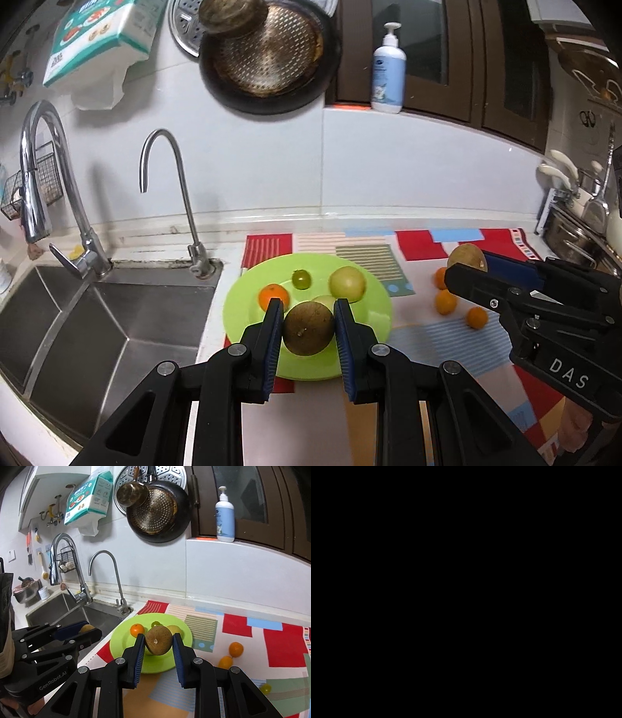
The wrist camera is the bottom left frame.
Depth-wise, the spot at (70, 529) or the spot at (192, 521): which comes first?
The spot at (192, 521)

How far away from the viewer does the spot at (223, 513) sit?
0.278 metres

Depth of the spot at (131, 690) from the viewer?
0.195 metres

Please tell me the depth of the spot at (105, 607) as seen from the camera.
0.545 metres

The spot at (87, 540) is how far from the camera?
0.559 metres

